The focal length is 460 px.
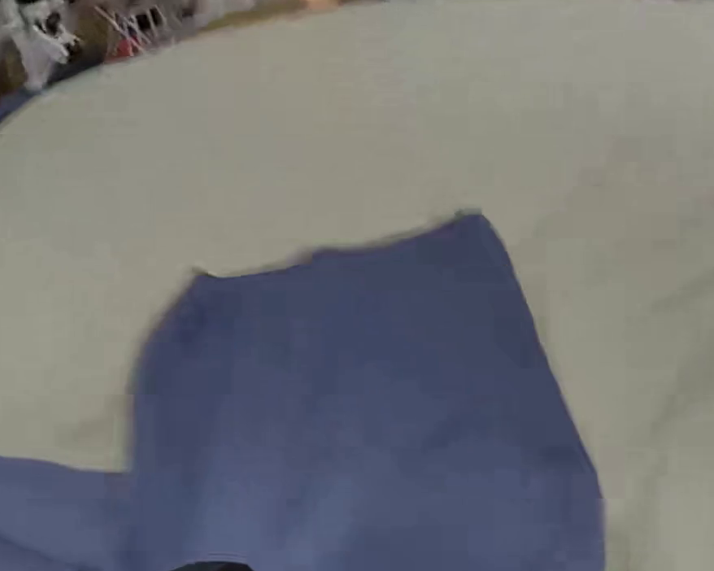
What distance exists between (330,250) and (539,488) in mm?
154

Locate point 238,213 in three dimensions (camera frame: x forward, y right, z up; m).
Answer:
(0.297, -0.077, 0.046)

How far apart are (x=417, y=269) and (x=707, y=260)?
147 mm

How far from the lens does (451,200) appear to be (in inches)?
10.06

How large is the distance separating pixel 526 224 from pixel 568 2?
558mm

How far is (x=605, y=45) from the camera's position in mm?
410

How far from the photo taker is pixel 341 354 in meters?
0.191

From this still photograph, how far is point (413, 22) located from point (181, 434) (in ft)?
1.844

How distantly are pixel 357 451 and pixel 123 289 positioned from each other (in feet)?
0.648

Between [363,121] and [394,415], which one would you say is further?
[363,121]

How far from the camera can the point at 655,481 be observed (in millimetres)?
124

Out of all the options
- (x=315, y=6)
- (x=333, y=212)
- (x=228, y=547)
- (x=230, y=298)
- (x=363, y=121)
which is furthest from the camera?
(x=315, y=6)

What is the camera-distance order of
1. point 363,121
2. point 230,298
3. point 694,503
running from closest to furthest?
1. point 694,503
2. point 230,298
3. point 363,121

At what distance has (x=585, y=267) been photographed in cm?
19.8

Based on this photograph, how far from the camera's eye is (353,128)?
344mm

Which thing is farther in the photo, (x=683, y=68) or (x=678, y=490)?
(x=683, y=68)

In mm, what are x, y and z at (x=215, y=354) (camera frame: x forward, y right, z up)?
(212, -67, -29)

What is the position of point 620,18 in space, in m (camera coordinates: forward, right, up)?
(0.495, 0.317, 0.380)

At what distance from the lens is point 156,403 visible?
8.01 inches

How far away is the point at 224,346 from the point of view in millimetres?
213

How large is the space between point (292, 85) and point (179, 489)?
38.9cm

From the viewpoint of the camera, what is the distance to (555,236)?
0.218m

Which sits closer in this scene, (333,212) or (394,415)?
(394,415)
